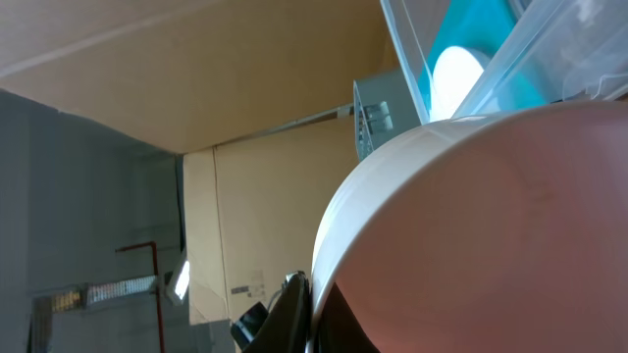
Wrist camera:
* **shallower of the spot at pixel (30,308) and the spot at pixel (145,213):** The spot at pixel (30,308)
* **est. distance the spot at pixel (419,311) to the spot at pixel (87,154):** 9.1 ft
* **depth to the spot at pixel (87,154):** 7.6 ft
